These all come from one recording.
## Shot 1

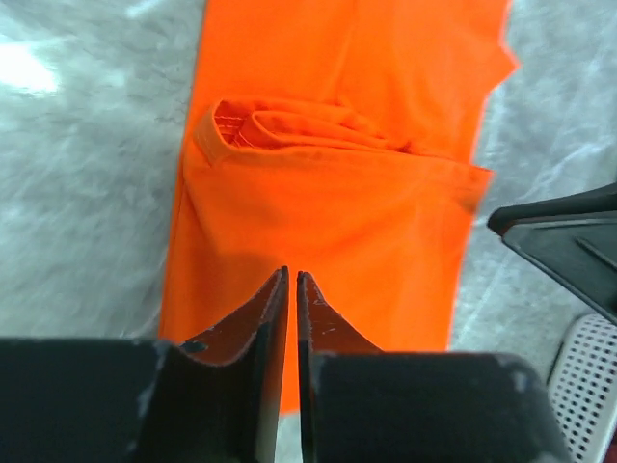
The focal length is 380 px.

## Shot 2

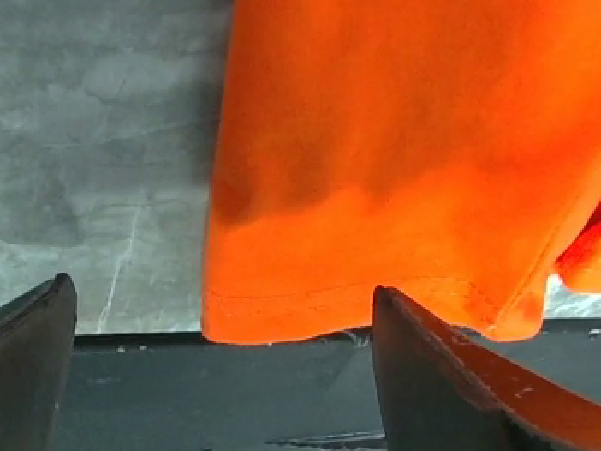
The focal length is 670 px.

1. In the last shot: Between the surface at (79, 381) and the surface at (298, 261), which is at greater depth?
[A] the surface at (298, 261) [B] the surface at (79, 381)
[B] the surface at (79, 381)
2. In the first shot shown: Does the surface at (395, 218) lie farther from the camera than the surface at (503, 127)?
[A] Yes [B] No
[B] No
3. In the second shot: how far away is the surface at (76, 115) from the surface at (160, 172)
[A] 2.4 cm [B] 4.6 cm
[A] 2.4 cm
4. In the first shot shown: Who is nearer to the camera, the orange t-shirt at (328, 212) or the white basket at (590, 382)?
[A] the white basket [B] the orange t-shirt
[B] the orange t-shirt
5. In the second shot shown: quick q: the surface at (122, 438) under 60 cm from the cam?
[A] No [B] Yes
[B] Yes
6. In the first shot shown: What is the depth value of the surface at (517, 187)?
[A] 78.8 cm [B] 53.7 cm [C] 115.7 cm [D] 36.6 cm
[D] 36.6 cm
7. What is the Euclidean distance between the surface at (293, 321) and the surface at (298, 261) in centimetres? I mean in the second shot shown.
2.2 cm
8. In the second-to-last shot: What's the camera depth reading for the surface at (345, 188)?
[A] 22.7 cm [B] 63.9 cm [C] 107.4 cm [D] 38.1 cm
[A] 22.7 cm
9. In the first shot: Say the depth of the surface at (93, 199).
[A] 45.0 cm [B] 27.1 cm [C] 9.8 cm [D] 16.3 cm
[D] 16.3 cm
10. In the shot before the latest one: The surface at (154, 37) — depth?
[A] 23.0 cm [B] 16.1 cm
[B] 16.1 cm
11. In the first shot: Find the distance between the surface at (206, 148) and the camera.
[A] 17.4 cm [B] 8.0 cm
[A] 17.4 cm
